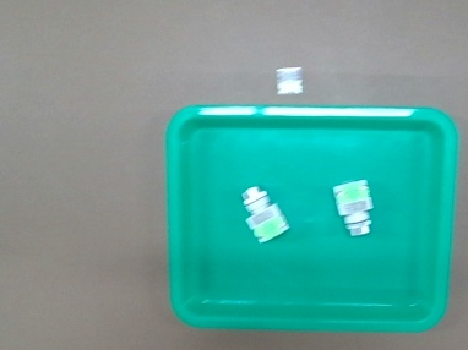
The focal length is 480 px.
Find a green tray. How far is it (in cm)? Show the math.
Position in the image: (315, 279)
Opposite edges: (168, 216), (452, 220)
Apparent span = sqrt((452 - 168)^2 + (220 - 216)^2) = 284 px
Real span: about 33.4 cm
Depth = focal length * real span / apparent span = 480 * 33.4 / 284 = 56.5 cm
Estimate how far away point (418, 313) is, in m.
0.580
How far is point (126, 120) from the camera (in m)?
0.570
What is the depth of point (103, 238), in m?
0.599
